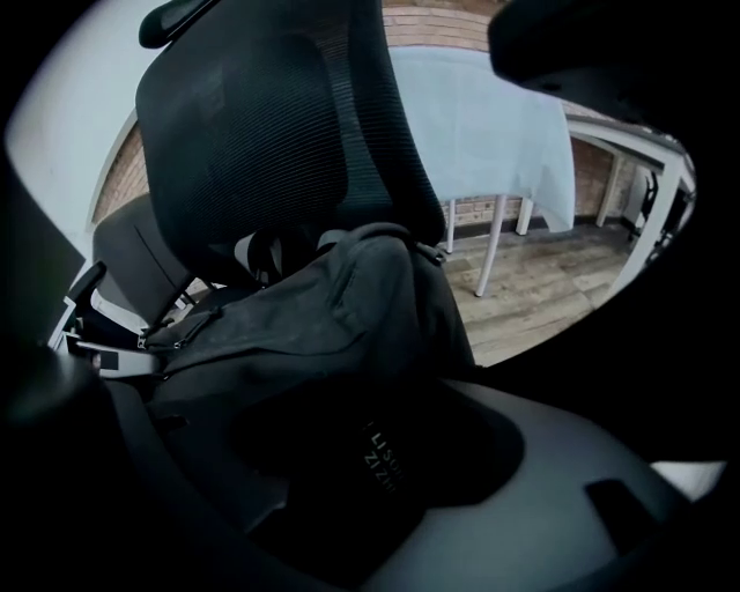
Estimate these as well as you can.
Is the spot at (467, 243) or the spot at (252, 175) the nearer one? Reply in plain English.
I'd say the spot at (252, 175).

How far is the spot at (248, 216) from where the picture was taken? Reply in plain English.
Around 0.184 m.

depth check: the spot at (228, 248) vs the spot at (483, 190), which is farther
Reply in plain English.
The spot at (483, 190), it's more distant.

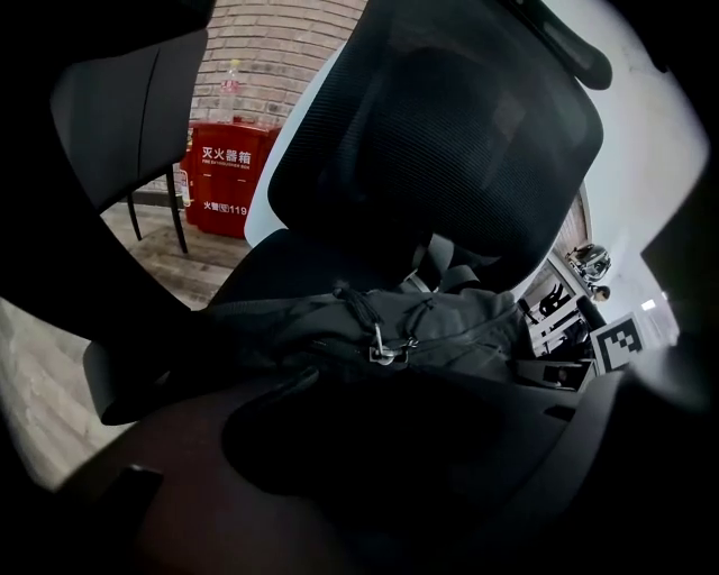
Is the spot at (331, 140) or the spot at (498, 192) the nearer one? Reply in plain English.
I'd say the spot at (331, 140).

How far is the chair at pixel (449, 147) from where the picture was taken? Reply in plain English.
Around 0.148 m.

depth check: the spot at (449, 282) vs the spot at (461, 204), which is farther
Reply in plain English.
The spot at (449, 282), it's more distant.

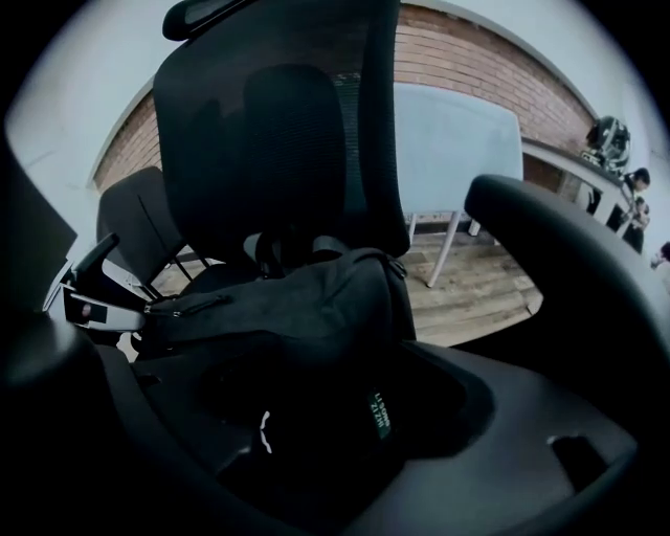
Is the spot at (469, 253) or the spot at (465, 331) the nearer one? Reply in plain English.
I'd say the spot at (465, 331).

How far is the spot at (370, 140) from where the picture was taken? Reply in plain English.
Around 0.144 m.

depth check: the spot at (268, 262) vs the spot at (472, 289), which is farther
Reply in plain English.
The spot at (472, 289), it's more distant.

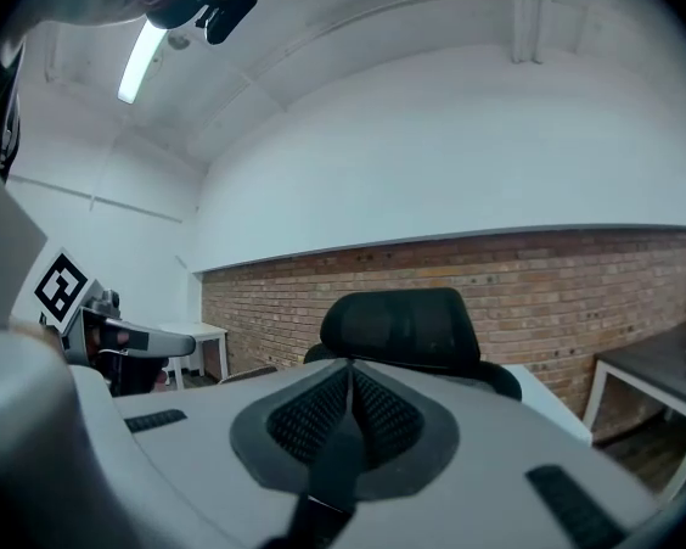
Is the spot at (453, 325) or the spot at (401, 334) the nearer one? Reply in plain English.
I'd say the spot at (453, 325).

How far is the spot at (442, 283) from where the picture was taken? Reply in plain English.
Around 0.876 m.

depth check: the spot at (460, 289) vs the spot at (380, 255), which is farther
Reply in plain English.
The spot at (380, 255), it's more distant.

